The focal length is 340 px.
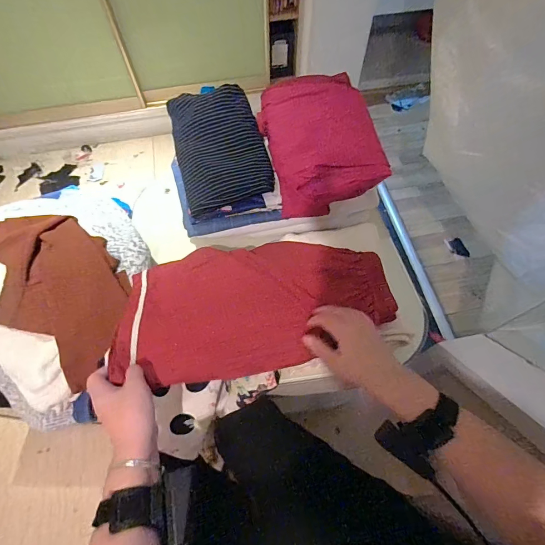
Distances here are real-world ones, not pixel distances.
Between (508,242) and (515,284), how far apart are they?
0.119m

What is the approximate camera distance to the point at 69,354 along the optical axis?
56.1cm

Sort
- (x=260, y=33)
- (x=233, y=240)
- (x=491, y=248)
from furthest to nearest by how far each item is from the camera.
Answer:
(x=260, y=33) → (x=491, y=248) → (x=233, y=240)

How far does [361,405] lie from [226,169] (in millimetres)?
482

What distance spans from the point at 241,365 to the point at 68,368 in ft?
0.953

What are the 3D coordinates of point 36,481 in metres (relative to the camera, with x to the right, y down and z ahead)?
(-0.712, 0.630, 1.011)

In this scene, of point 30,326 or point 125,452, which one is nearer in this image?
point 125,452

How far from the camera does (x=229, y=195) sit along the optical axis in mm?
614

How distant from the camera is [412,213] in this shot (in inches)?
55.64

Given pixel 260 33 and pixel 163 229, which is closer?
pixel 163 229

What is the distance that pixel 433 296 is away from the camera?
1.206 m

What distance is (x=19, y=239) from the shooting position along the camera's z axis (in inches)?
23.60

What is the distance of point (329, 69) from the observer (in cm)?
132.6

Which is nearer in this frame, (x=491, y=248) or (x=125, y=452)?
(x=125, y=452)

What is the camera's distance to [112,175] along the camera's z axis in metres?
1.526

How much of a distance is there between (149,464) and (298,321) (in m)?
0.277

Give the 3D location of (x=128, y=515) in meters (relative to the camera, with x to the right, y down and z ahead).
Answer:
(-0.149, 0.252, 0.347)

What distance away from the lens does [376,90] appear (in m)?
1.585

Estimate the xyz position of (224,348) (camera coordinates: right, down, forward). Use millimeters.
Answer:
(-76, 121, 532)

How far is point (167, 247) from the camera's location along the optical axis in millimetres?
708

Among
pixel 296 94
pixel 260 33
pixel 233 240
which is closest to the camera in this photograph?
pixel 296 94

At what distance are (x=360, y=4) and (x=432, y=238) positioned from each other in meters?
0.883

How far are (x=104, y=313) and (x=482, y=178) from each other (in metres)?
0.812
